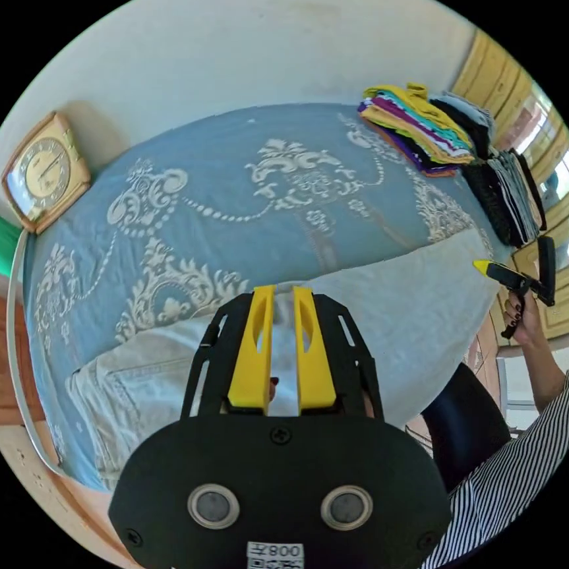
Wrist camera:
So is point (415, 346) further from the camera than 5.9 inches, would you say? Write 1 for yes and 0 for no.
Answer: 1
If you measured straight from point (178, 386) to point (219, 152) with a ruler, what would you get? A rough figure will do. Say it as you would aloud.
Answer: Twenty-five inches
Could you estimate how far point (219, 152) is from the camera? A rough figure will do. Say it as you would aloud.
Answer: Nineteen inches
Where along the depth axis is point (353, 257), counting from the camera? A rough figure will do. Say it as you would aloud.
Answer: Sixteen inches
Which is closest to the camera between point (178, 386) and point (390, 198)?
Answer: Point (178, 386)
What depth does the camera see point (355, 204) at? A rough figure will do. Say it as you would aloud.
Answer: Eighteen inches
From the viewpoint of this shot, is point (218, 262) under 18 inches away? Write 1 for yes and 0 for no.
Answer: 1
